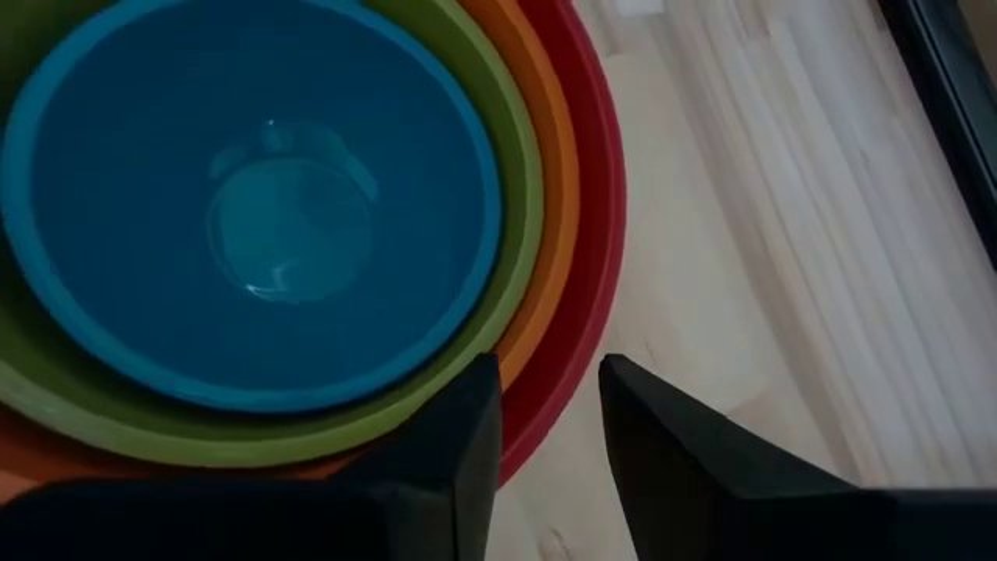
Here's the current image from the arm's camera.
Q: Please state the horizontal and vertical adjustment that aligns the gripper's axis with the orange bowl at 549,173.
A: Right 0.008 metres; up 0.027 metres.
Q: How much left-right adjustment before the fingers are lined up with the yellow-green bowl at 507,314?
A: Left 0.008 metres.
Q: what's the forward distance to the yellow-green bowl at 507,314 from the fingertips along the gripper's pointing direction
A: 0.069 metres.
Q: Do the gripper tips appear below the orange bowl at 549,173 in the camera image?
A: Yes.
